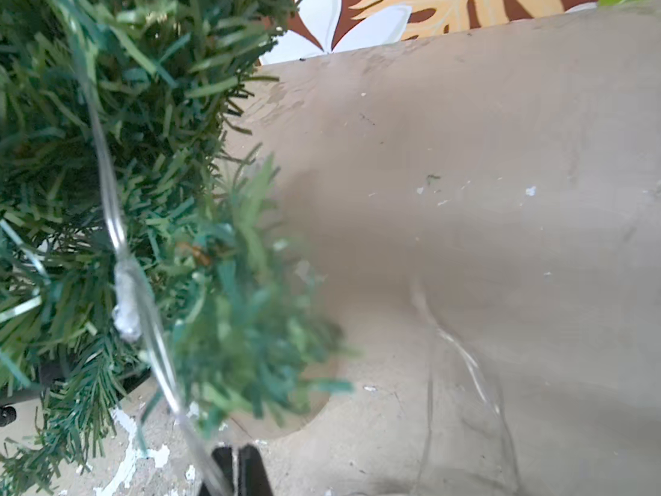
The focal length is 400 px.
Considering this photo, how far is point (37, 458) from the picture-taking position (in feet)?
0.52

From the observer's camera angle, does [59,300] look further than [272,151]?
No

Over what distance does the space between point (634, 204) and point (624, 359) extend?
10.0 cm

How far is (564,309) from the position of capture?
0.874ft

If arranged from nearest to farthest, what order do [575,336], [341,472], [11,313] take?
[11,313] < [341,472] < [575,336]

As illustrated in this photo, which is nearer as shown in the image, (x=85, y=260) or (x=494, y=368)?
(x=85, y=260)

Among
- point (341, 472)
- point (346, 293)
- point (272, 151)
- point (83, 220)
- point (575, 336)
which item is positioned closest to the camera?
point (83, 220)

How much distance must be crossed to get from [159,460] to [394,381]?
0.16 meters

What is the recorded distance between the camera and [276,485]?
0.24 m

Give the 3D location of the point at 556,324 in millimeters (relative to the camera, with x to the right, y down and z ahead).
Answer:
(118, 39, 262)

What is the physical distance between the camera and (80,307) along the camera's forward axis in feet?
0.35

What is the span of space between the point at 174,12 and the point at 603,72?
1.271 feet

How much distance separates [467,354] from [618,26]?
32.1cm

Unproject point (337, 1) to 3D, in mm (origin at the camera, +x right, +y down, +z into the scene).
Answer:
(4, -287, 519)

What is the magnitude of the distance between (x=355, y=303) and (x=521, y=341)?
97 mm

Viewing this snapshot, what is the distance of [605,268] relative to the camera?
276mm

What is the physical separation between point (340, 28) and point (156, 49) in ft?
1.67

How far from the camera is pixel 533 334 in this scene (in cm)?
26.2

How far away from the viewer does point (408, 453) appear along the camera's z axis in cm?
23.5

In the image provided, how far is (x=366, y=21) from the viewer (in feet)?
1.73

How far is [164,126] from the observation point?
4.30 inches

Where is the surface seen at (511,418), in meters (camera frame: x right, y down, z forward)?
(0.087, 0.081, 0.236)

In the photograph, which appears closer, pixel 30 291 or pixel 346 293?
pixel 30 291
